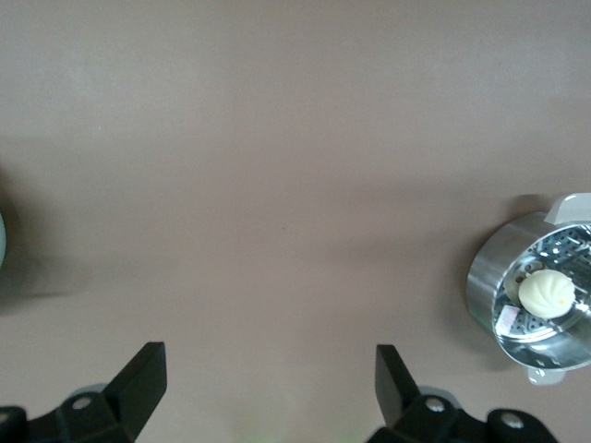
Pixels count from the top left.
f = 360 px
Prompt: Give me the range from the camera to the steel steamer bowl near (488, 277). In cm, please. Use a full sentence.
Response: From the viewpoint of this photo, the steel steamer bowl near (488, 277) is 52.2 cm away.

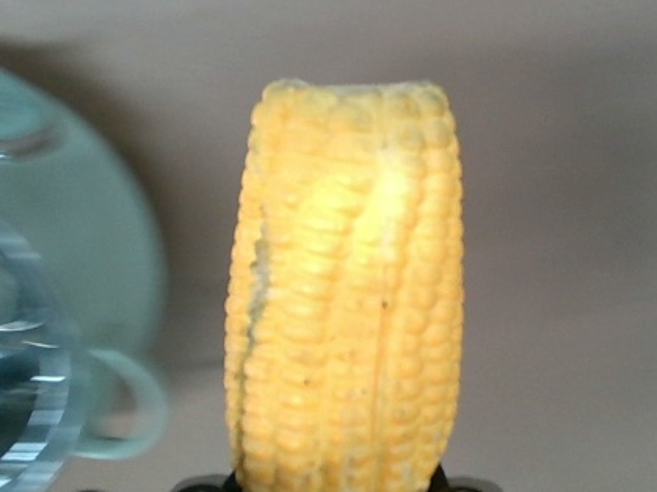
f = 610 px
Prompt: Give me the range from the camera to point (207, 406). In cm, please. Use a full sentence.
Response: From the viewpoint of this photo, point (207, 406) is 46.9 cm away.

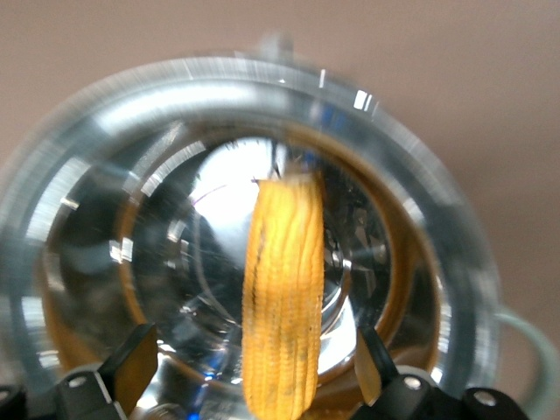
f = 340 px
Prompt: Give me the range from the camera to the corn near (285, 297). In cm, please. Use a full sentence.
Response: From the viewpoint of this photo, the corn near (285, 297) is 17.8 cm away.

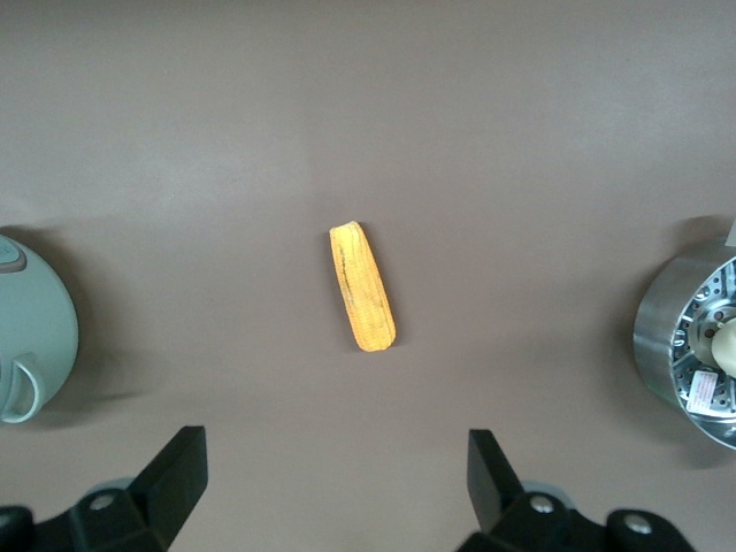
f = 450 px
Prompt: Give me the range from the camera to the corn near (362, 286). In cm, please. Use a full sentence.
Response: From the viewpoint of this photo, the corn near (362, 286) is 51.1 cm away.

